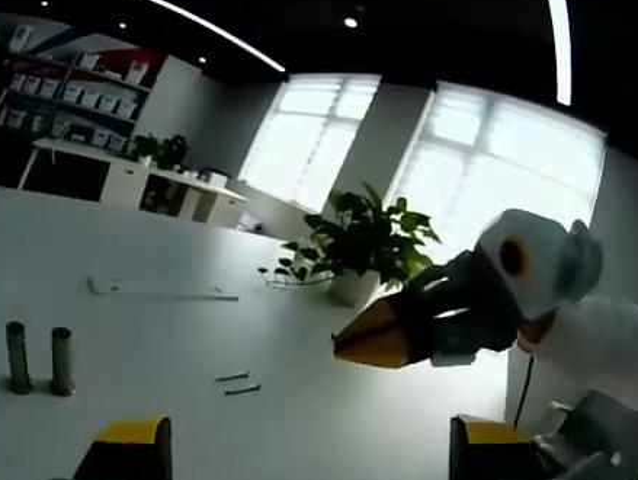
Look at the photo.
**Which lies at a shorter distance from the camera: the potted plant @ (361, 240) or the spot at (163, 186)?**
The potted plant @ (361, 240)

**Which of the spot at (256, 169) and the spot at (509, 136) is at the greater distance from the camera?**
The spot at (256, 169)

**By what amount is the spot at (284, 69) deeper than the spot at (260, 415)?**
~3.68 m

**What distance separates the spot at (130, 69) from the camera?**
~3.79 m

**What's the depth of the spot at (285, 131) in this frame?**
~4.06 m

**how far the potted plant @ (361, 240) from the spot at (256, 169)**
~3.67 m

